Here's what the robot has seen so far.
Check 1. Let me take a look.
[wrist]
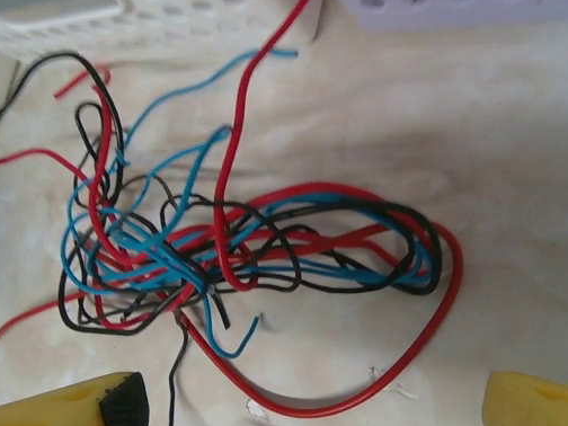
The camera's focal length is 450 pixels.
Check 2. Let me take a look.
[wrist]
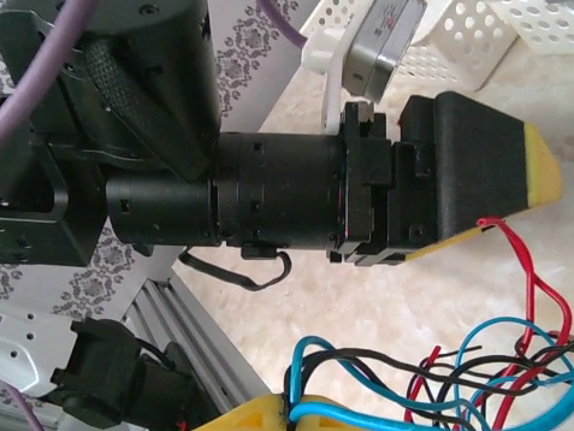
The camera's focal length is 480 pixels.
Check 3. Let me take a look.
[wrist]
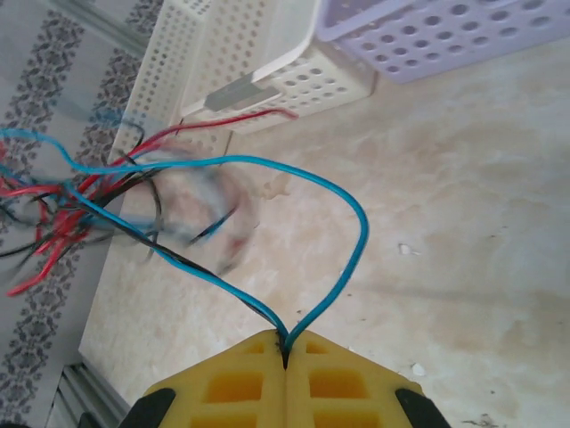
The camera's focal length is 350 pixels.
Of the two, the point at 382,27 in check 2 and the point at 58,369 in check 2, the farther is the point at 58,369 in check 2.
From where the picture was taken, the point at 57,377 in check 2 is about 394 mm away.
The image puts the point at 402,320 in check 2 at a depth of 348 mm.
